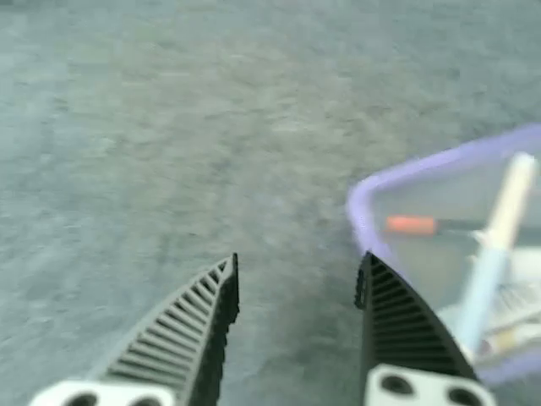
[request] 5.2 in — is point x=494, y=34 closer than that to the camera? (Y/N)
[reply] N.
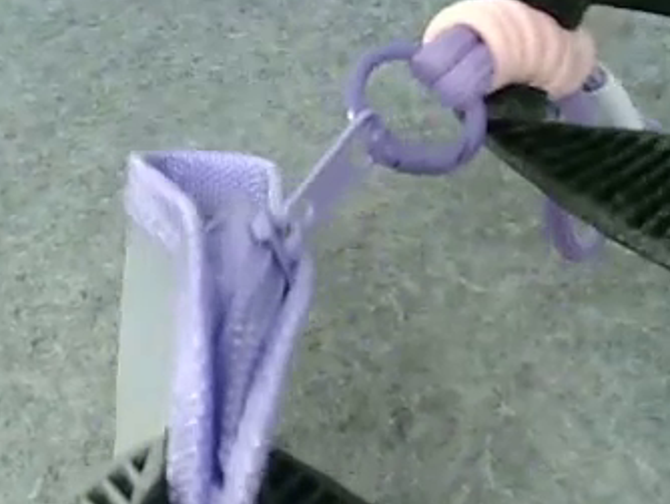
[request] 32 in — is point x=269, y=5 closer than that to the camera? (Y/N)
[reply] Y.
